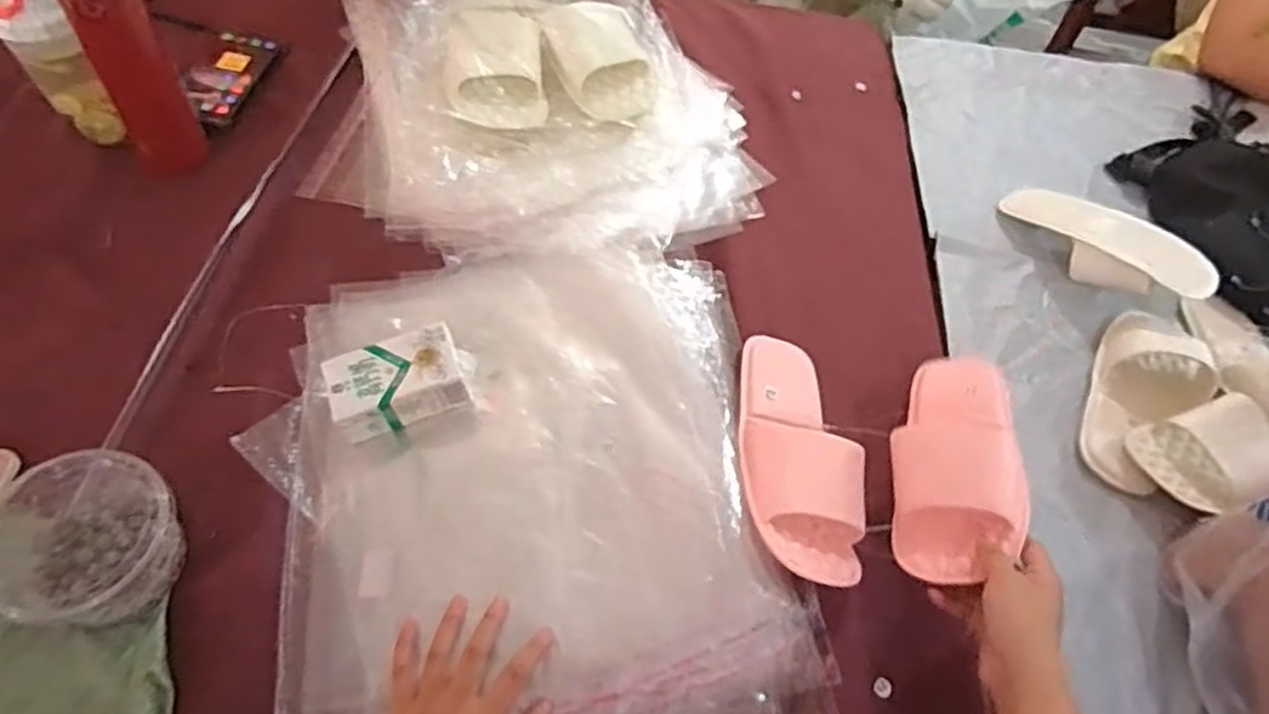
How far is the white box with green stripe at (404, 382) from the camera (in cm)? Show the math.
Edge pixels: (329, 408), (460, 364)
Real size across the view ≈ 11.9 cm
Size in pixels = √((460 − 329)² + (408 − 364)²) = 138 px
Focal length ≈ 750 px
Distance from the camera = focal length × real size / size in pixels = 750 × 11.9 / 138 = 64.7 cm
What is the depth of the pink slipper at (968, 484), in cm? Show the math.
Edge pixels: (959, 357), (963, 584)
Real size across the view ≈ 19.0 cm
Size in pixels = √((963 − 959)² + (584 − 357)²) = 227 px
Distance from the camera = focal length × real size / size in pixels = 750 × 19.0 / 227 = 62.8 cm
